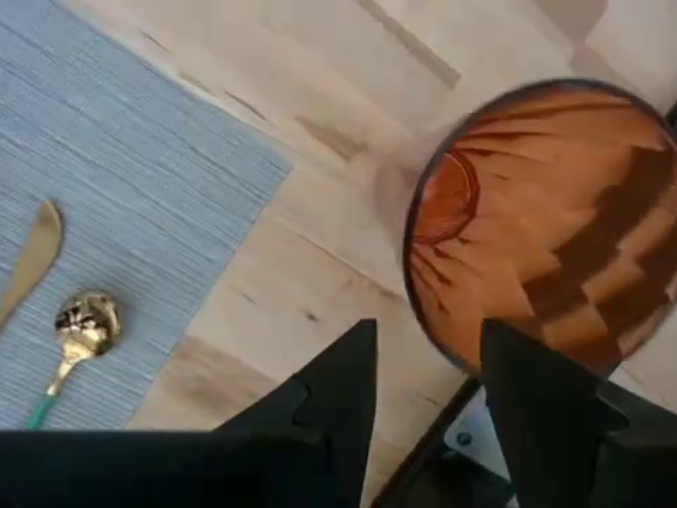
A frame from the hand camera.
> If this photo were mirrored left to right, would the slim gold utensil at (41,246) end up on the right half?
yes
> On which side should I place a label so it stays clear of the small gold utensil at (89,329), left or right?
right
